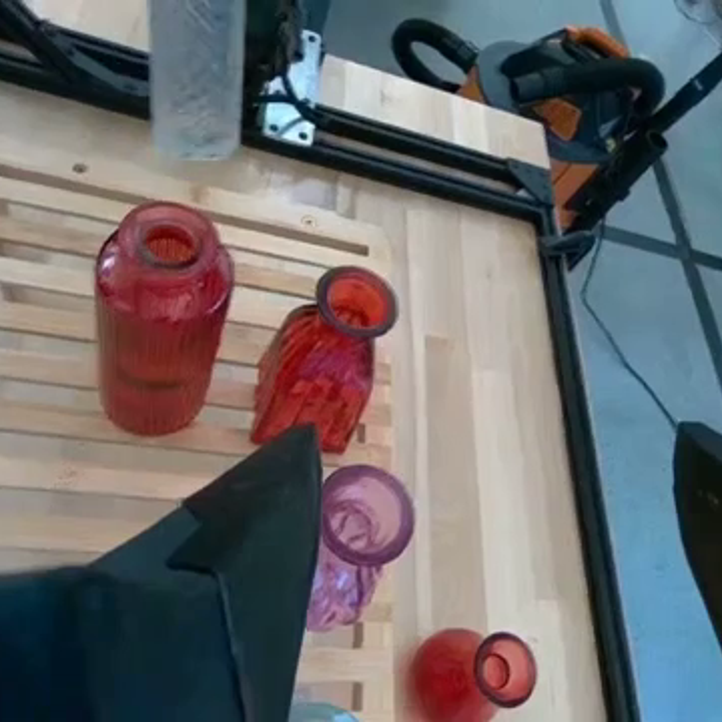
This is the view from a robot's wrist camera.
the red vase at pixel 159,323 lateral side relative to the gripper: left
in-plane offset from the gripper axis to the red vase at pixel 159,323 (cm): 12 to the left, then 2 down
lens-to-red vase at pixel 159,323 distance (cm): 26
